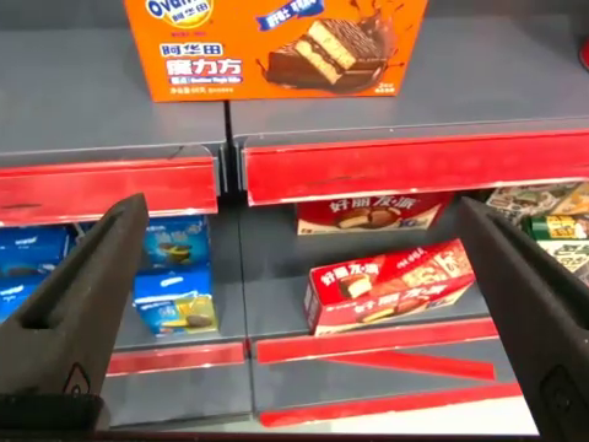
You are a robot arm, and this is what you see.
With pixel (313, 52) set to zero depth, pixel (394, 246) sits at 16.9 inches.
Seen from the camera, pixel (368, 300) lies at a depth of 21.3 inches.
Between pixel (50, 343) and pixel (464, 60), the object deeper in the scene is pixel (464, 60).
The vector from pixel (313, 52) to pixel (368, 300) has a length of 14.3 inches.
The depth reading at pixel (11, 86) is 10.9 inches.
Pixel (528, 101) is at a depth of 12.0 inches.
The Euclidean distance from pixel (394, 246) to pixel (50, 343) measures 25.9 inches.
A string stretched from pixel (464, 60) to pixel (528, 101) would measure 2.3 inches.
